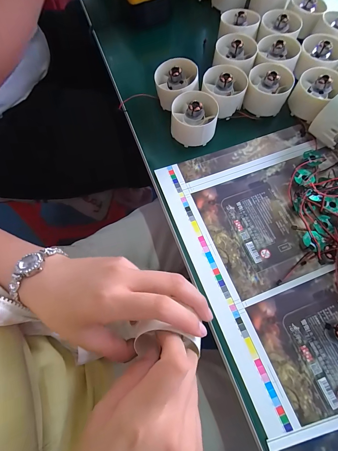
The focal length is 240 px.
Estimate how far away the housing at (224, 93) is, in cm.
29.2
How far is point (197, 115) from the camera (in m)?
0.258
